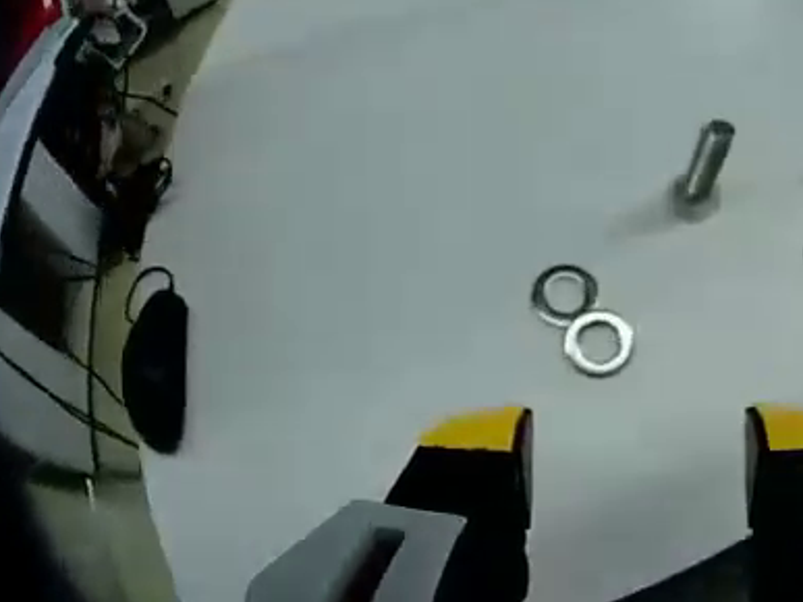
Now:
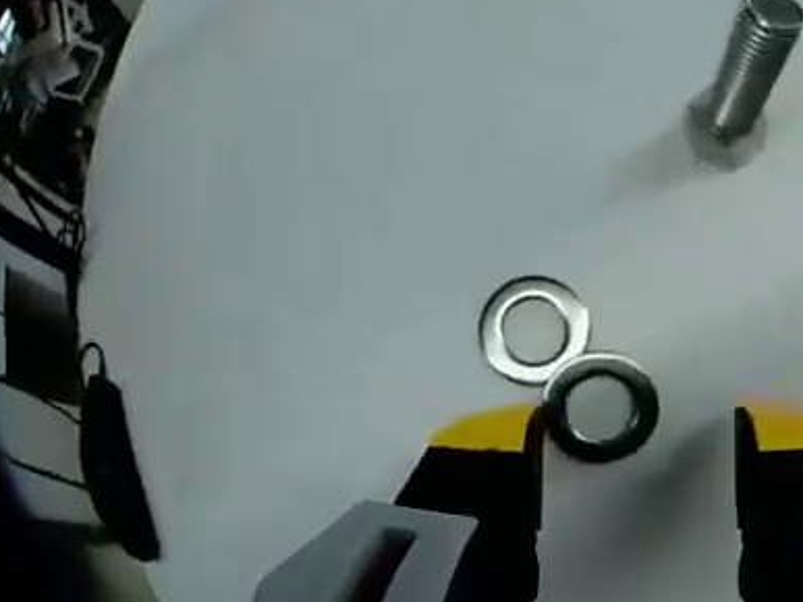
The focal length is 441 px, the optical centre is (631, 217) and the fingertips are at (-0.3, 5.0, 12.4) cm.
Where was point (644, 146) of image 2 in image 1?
[639, 206]
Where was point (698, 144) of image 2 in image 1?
[675, 205]
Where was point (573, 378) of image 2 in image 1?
[585, 325]
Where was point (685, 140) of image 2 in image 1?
[668, 202]
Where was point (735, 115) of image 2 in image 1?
[698, 187]
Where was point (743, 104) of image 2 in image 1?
[702, 181]
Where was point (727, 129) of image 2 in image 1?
[693, 196]
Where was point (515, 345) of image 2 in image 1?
[552, 302]
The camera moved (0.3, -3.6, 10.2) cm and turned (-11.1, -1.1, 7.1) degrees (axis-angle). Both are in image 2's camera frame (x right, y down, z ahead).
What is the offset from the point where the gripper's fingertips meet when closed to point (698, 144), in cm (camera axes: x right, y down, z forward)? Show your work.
In image 1: (675, 205)
Lens distortion: small
Corrected for the turn = (675, 205) rotated by (11.1, 1.1, -7.1) degrees = (678, 112)
Disparity in y = 112 - 144 = -32 px
Pixels from centre = 112 - 217 = -105 px
Depth = (focal length * move down - pixels from centre * move ahead) / disparity = (441 * (-3.6) - (-105) * 10.2) / (-32) = (-1587.6 - (-1071)) / (-32) = -516.6 / (-32) = 16.1 cm
Right of the camera = (x - centre x) * depth / focal length = (698 - 631) * 16.1 / 441 = 2.4 cm
Down from the camera = (y - centre y) * depth / focal length = (144 - 217) * 16.1 / 441 = -2.7 cm
From the fingertips = (right, down, depth) - fingertips = (2.4, -2.7, 16.1) - (-0.3, 5.0, 12.4) = (2.7, -7.7, 3.7) cm
Is that point where the fingertips would close? no
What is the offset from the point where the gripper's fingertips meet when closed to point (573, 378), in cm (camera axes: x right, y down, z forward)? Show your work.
In image 1: (585, 325)
Lens distortion: small
Corrected for the turn = (585, 325) rotated by (11.1, 1.1, -7.1) degrees = (603, 242)
Disparity in y = 242 - 378 = -136 px
Pixels from centre = 242 - 217 = 25 px
Depth = (focal length * move down - pixels from centre * move ahead) / disparity = (441 * (-3.6) - 25 * 10.2) / (-136) = (-1587.6 - 255) / (-136) = -1842.6 / (-136) = 13.5 cm
Right of the camera ≈ -1.9 cm
Down from the camera ≈ 5.2 cm
From the fingertips = (right, down, depth) - fingertips = (-1.9, 5.2, 13.5) - (-0.3, 5.0, 12.4) = (-1.6, 0.2, 1.1) cm
Is that point where the fingertips would close? maybe
